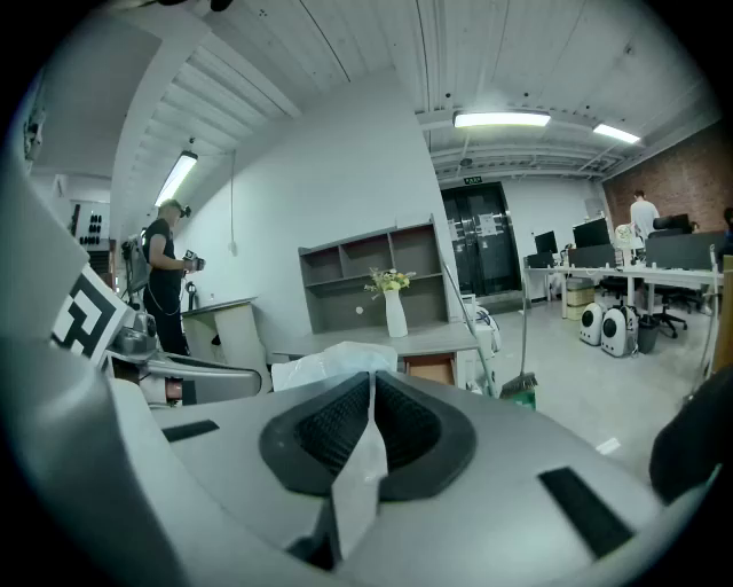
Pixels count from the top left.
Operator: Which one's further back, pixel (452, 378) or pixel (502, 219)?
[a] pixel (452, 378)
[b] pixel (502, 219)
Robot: b
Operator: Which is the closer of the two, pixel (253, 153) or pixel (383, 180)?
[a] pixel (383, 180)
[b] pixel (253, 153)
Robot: a
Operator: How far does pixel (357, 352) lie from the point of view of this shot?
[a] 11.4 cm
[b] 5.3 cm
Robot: a
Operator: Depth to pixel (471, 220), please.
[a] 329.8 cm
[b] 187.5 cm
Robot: a
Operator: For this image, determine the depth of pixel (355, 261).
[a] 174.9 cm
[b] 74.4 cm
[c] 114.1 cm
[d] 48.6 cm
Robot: c
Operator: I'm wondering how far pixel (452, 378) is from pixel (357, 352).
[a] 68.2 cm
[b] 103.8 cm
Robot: a
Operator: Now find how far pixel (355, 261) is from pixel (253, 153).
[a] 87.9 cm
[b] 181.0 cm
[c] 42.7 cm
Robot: b
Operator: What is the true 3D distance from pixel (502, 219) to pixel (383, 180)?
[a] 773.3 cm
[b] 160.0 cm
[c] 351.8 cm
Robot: c
